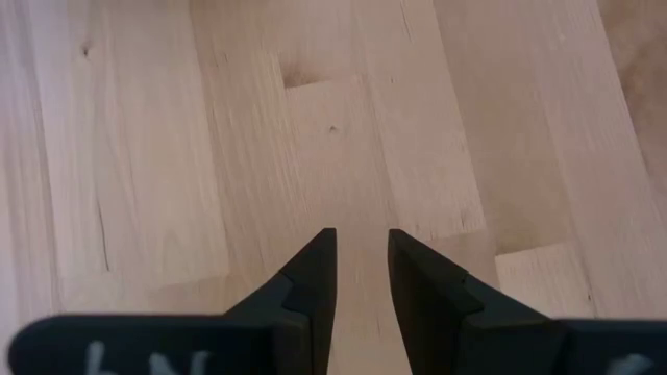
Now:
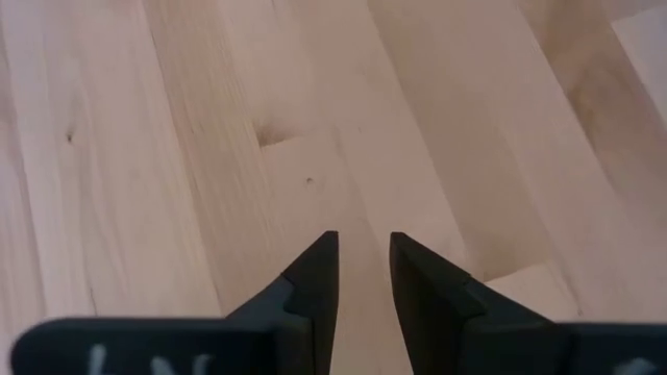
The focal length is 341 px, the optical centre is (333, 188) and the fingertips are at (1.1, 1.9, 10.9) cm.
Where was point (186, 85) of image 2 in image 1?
[213, 10]
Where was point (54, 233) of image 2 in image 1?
[66, 155]
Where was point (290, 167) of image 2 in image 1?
[314, 112]
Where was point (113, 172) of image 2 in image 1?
[129, 95]
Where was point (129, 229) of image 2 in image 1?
[143, 160]
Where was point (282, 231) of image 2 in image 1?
[301, 180]
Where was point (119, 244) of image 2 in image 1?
[131, 175]
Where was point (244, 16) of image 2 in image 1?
out of view
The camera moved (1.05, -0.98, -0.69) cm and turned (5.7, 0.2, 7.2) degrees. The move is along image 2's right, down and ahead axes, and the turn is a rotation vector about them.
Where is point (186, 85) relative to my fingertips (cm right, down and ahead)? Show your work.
Same point in image 1: (213, 10)
Lens distortion: small
Corrected for the turn = (213, 10) rotated by (-5.7, -0.2, -7.2) degrees = (198, 66)
Shift in y = 66 − 85 = -19 px
Pixels from centre = 66 − 188 = -122 px
Depth = (focal length × move down − pixels from centre × move ahead) ÷ shift = (341 × (-0.98) − (-122) × (-0.69)) ÷ (-19) = (-334.18 − 84.18) ÷ (-19) = -418.36 ÷ (-19) = 22.0 cm
Right of the camera = (x − centre x) × depth ÷ focal length = (186 − 333) × 22.0 ÷ 341 = -9.5 cm
Down from the camera = (y − centre y) × depth ÷ focal length = (85 − 188) × 22.0 ÷ 341 = -6.6 cm
Offset = (right, down, depth) − fingertips = (-9.5, -6.6, 22.0) − (1.1, 1.9, 10.9) = (-10.6, -8.5, 11.1) cm
If I closed now, would that point be between the fingertips? no
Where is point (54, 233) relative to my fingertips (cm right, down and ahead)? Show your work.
Same point in image 1: (66, 155)
Lens distortion: small, but the parallax is too slight for a reliable depth
Depth by eye ≈ 19.3 cm
Right of the camera ≈ -16.0 cm
Down from the camera ≈ 2.6 cm
Offset = (right, down, depth) − fingertips = (-16.0, 2.6, 19.3) − (1.1, 1.9, 10.9) = (-17.1, 0.7, 8.4) cm
If I closed now, would that point be between the fingertips? no
